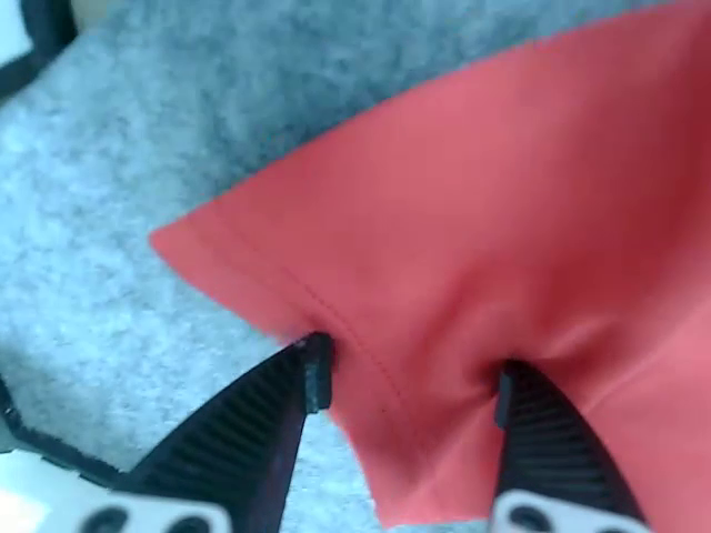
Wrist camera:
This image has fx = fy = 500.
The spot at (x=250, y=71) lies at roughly 8 centimeters from the camera.
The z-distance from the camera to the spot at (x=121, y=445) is 17 centimeters.
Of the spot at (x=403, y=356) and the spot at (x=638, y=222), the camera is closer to the spot at (x=638, y=222).
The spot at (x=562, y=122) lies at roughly 8 centimeters from the camera.
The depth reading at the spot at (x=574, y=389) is 11 centimeters.
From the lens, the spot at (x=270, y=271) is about 11 centimeters away.
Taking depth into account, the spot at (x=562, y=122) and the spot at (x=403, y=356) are 6 centimeters apart.
